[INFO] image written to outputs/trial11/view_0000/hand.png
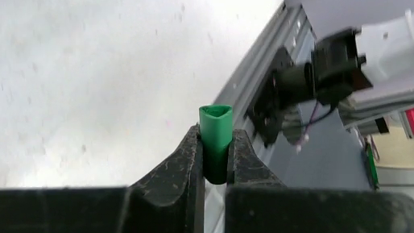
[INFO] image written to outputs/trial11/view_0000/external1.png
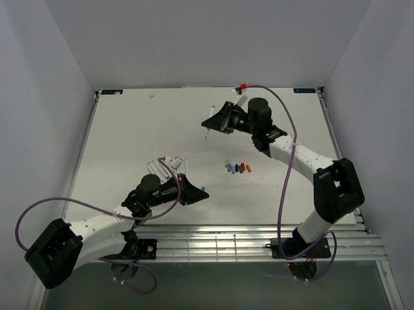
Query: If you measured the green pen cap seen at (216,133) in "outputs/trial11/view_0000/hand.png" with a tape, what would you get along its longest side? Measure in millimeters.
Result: Roughly 31mm.
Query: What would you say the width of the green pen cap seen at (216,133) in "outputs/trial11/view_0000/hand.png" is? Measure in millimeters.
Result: I'd say 10mm.
